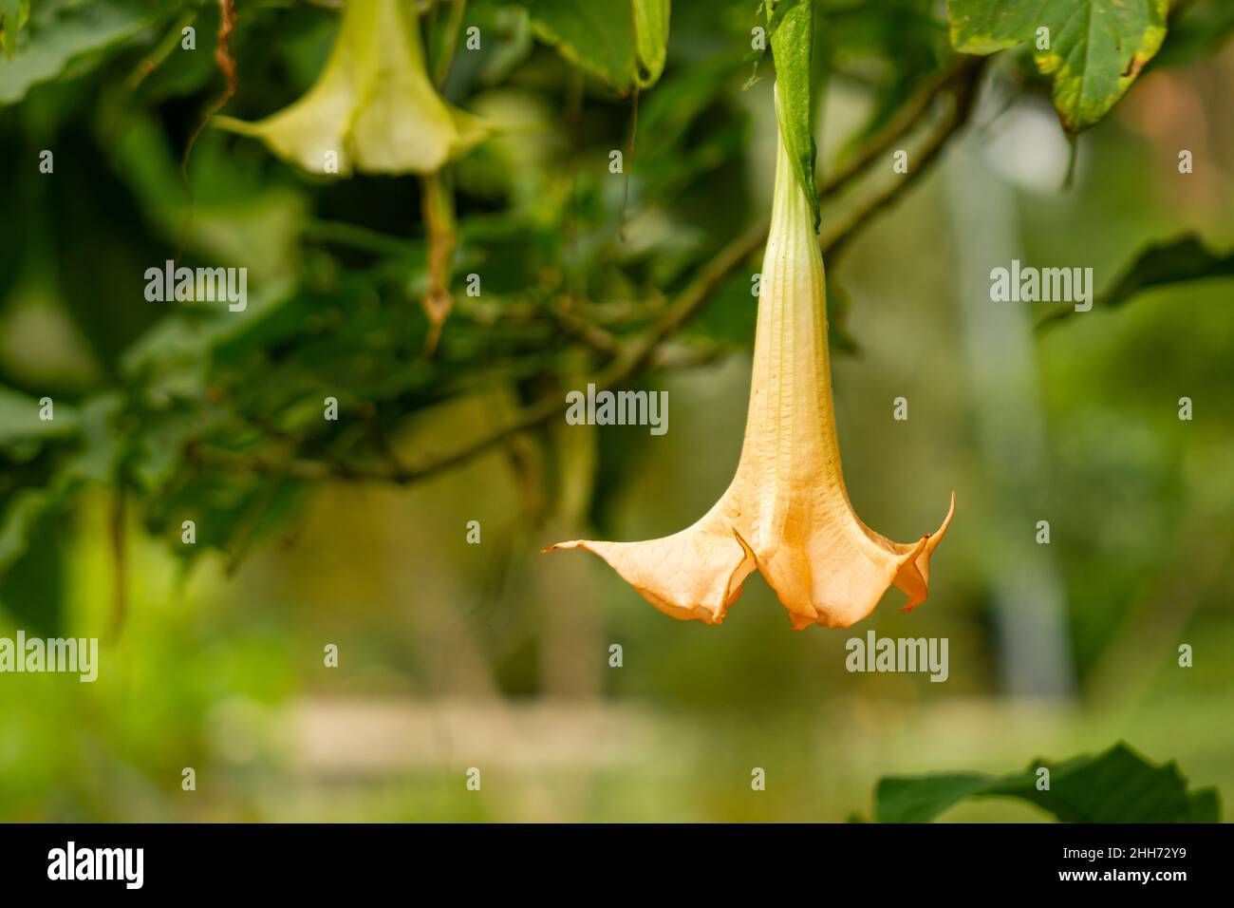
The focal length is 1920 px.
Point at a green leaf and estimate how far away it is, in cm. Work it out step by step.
Location: (1065, 792)
Edge pixels: (875, 794), (1216, 792)
Span in pixels = √((1216 - 875)² + (794 - 792)²) = 341 px
True span ≈ 15.5 cm
Distance from the camera = focal length · true span / span in pixels = 1920 · 15.5 / 341 = 87.3 cm
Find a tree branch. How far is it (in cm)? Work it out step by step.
Location: (679, 311)
Edge pixels: (192, 459), (975, 94)
Span in pixels = √((975 - 192)² + (459 - 94)²) = 864 px
True span ≈ 46.3 cm
Distance from the camera = focal length · true span / span in pixels = 1920 · 46.3 / 864 = 102.9 cm
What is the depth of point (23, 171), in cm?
133.7
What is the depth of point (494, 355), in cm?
112.9
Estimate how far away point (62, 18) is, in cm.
86.0
